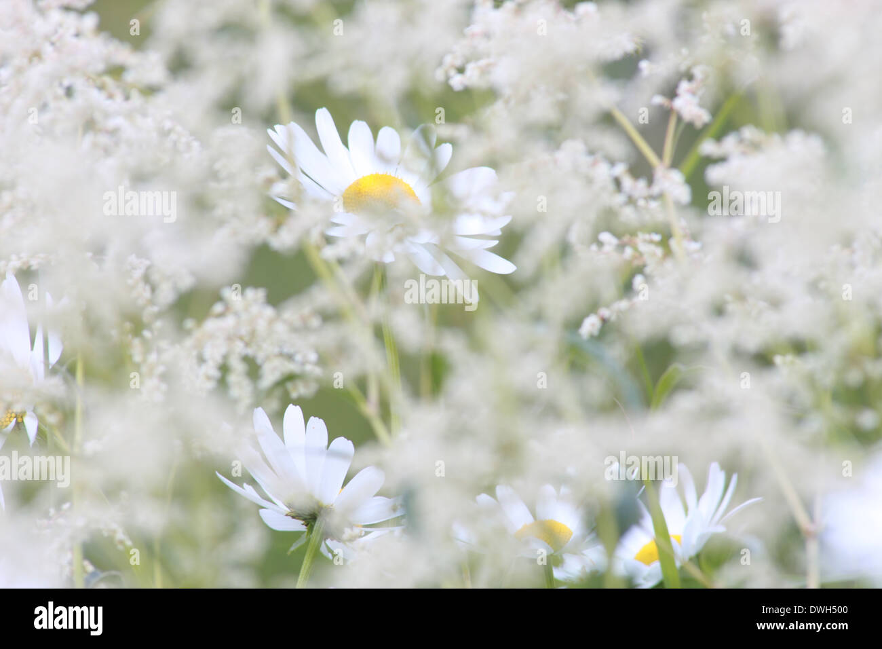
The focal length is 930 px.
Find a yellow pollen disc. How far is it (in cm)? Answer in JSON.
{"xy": [376, 193], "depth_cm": 17.3}
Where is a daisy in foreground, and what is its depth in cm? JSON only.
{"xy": [396, 193], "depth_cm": 17.1}
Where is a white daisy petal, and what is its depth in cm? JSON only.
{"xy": [334, 144], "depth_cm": 17.9}
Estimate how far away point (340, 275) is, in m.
0.176
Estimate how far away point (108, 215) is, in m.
0.169
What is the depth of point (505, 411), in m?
0.158
